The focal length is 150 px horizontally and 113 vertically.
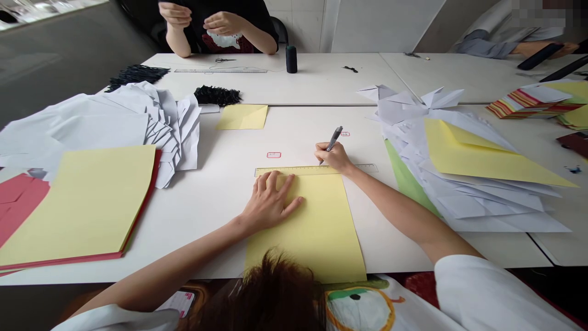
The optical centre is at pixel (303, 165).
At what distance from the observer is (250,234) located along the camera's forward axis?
257mm

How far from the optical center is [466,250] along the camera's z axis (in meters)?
0.220

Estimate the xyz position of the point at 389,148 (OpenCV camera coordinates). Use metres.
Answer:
(0.245, -0.063, 0.412)

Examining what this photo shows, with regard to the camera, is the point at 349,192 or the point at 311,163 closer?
the point at 349,192

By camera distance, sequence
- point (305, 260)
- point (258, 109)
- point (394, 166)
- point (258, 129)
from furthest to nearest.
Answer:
point (258, 109)
point (258, 129)
point (394, 166)
point (305, 260)

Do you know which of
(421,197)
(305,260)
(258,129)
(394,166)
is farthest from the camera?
(258,129)

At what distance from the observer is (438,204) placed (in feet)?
1.037

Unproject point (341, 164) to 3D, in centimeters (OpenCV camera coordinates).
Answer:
(8.4, -0.1, 31.9)

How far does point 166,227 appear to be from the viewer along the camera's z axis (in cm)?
30.4

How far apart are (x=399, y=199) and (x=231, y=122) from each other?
53.3 cm

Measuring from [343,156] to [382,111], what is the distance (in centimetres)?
33.6

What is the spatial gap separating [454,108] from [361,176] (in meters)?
0.529

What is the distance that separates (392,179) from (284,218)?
0.287 metres

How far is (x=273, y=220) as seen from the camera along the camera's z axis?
277 millimetres

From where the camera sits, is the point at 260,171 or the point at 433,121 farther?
the point at 433,121

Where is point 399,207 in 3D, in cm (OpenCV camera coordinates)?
(17.9, 10.4, 27.0)

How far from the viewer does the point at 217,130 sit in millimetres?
449

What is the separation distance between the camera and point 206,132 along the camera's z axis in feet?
1.460

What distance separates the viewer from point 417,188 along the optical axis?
0.343 m

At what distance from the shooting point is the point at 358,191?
339 millimetres

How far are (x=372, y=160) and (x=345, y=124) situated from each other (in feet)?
0.617

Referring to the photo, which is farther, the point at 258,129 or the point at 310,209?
the point at 258,129

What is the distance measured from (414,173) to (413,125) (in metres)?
0.227
